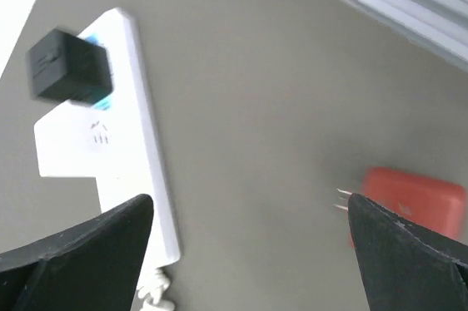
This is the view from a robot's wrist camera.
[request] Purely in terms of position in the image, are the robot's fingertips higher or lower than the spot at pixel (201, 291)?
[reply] Higher
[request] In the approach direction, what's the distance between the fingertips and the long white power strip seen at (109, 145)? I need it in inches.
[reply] Roughly 5.9 in
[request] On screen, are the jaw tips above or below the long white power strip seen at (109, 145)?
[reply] Below
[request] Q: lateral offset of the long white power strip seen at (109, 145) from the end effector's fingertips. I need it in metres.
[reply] Left 0.154 m
